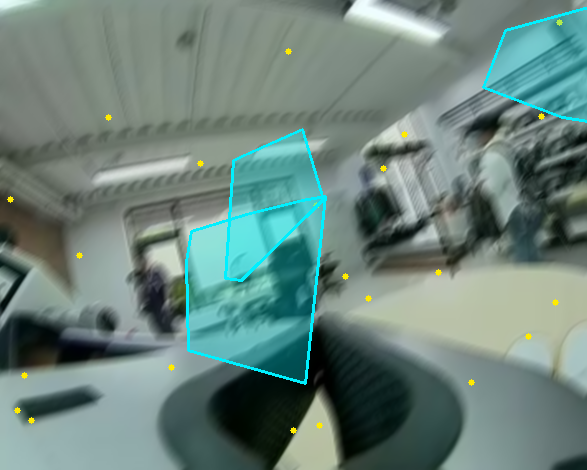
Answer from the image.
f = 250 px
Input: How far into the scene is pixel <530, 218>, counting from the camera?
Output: 1.50 m
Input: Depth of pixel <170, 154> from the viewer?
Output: 3.74 m
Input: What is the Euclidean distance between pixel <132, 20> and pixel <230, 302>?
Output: 2.69 m
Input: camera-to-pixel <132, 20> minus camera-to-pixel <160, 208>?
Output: -3.65 m
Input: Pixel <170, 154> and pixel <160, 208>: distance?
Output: 1.63 m
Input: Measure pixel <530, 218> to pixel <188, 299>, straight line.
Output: 5.50 m
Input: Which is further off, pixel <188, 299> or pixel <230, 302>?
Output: Pixel <188, 299>
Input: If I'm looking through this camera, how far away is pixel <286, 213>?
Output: 5.74 m
